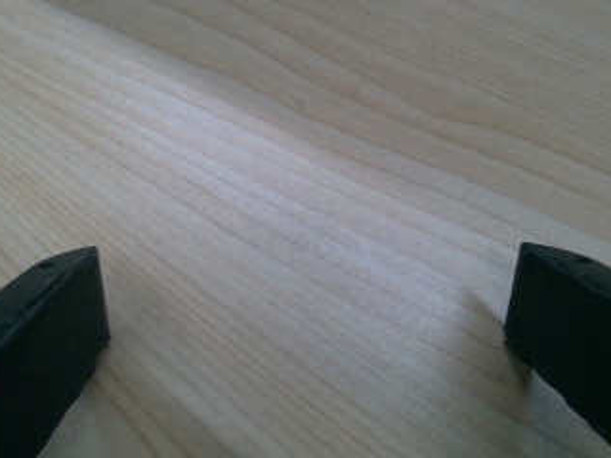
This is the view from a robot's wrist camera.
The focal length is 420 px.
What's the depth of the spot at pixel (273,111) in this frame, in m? roughly 0.124 meters
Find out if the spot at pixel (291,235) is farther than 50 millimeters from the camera yes
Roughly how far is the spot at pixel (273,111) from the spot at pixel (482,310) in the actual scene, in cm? roughly 7.8 centimeters
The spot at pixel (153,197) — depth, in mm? roughly 108 millimeters
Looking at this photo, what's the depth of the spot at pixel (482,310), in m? roughly 0.101 meters
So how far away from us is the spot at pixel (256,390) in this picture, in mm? roughly 88 millimeters
